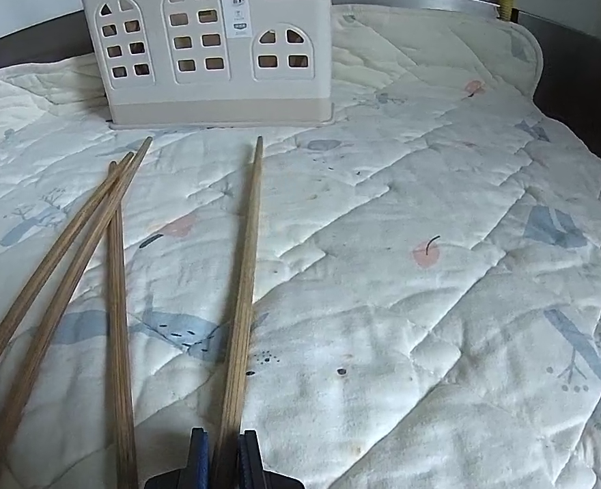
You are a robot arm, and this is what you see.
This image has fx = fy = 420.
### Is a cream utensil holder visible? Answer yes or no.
yes

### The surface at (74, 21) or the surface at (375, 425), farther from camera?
the surface at (74, 21)

